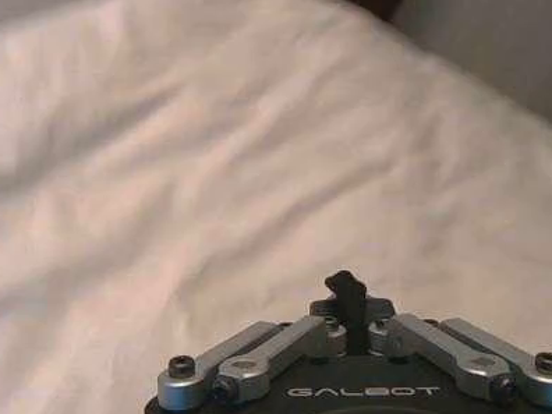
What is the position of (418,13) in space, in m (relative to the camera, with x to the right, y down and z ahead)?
(0.837, -1.133, 3.118)

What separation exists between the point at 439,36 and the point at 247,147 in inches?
114.40

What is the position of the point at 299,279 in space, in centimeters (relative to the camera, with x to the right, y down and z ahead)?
(2.0, 6.2, 47.3)

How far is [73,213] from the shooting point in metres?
0.43

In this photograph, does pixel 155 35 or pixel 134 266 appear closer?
pixel 134 266

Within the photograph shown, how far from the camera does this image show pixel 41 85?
49.0 cm

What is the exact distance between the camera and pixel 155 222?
460mm

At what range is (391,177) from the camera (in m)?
0.69

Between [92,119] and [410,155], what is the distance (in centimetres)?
44.7

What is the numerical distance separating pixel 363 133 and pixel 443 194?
14.0 cm

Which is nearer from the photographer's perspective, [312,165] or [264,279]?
[264,279]

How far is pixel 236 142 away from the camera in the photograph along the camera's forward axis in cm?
60.2

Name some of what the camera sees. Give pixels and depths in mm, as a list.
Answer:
- duvet (148, 148): 531 mm

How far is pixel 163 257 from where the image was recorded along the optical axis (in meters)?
0.43

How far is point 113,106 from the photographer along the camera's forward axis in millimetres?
536

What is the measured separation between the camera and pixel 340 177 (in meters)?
0.64

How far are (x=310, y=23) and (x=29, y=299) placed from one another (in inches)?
35.43

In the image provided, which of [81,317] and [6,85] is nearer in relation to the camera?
[81,317]
